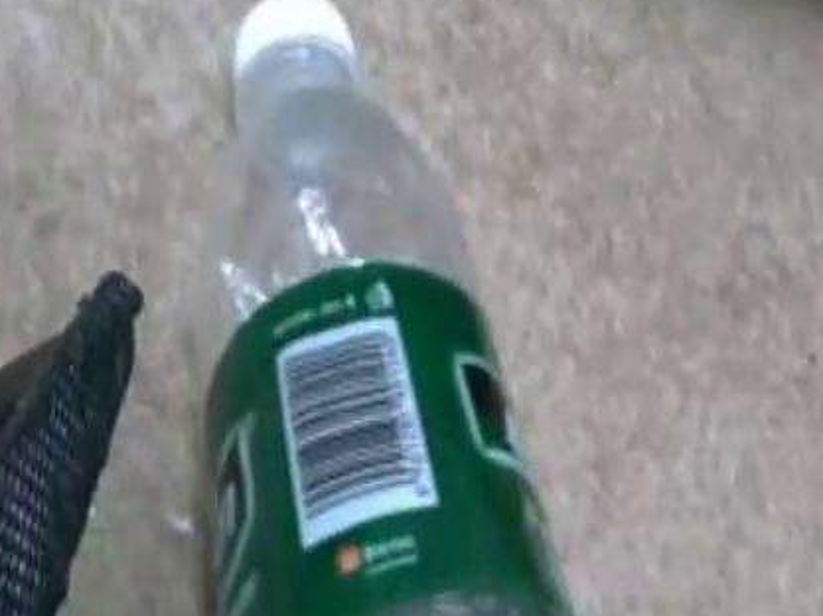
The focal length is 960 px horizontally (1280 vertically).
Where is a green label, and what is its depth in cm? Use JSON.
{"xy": [368, 480], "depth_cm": 15.5}
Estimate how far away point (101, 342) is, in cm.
10.9
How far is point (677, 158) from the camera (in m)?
0.36
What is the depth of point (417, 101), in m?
0.30
